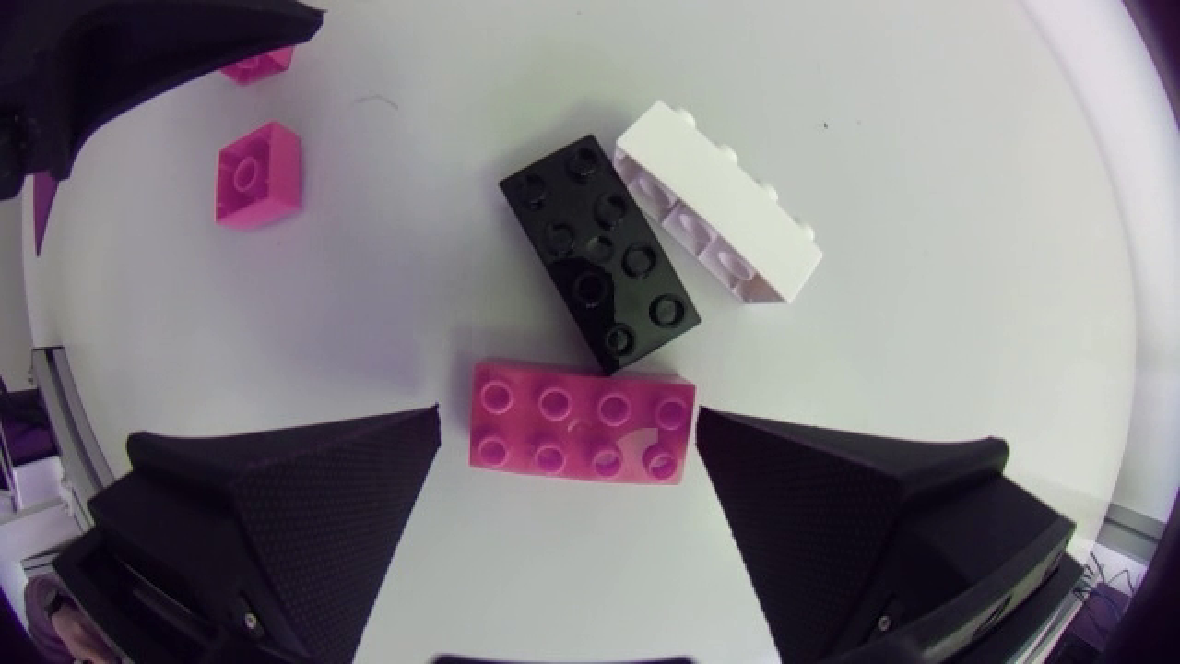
Input: Estimate the distance from the camera to the magenta two-by-four plastic brick near (563, 425). Give it in millimeters. Tell me briefly.
Output: Somewhere near 112 mm.
Input: Give me a length estimate for the magenta two-by-four plastic brick near (563, 425). Give it in millimeters. Answer in a sentence.
Output: That's around 61 mm.
